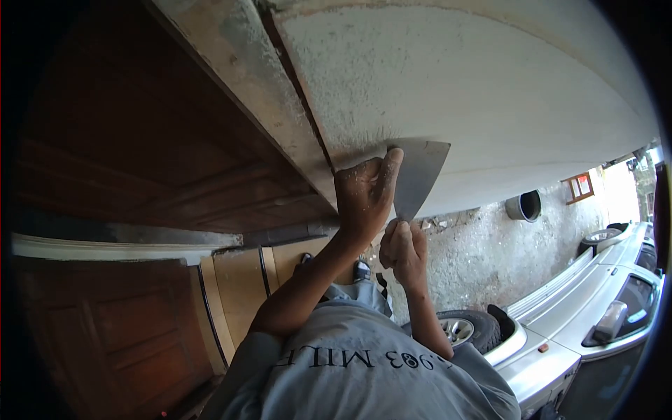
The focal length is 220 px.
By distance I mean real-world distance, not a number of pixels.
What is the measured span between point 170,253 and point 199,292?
370mm

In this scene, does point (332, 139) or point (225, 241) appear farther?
point (225, 241)

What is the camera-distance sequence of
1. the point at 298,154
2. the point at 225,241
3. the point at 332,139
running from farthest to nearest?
the point at 225,241, the point at 298,154, the point at 332,139

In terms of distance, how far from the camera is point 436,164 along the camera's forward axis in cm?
22.0

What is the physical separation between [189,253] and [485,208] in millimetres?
2253

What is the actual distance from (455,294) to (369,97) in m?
1.81

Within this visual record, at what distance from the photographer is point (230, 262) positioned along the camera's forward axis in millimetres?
1250

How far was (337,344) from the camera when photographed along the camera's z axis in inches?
9.39

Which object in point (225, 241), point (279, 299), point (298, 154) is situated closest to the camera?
point (298, 154)

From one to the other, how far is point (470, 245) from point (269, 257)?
1564 mm

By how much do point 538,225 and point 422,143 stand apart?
252.0 cm

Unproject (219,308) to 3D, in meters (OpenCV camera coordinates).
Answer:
(-0.819, 0.597, 1.175)

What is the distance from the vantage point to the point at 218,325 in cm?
109.5

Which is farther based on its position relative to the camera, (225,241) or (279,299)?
(225,241)

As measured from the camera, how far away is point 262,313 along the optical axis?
29.9cm

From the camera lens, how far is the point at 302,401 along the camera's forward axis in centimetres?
14.2

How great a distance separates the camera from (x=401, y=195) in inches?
9.76

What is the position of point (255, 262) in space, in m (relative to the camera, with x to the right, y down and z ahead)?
(-0.526, 0.264, 1.214)

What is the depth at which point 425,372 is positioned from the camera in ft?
0.63

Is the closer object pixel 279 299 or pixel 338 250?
pixel 338 250

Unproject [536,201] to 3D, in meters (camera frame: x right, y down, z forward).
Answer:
(1.893, -0.174, 1.441)

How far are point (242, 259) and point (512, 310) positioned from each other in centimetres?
188.7

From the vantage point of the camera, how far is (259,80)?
9.8 cm
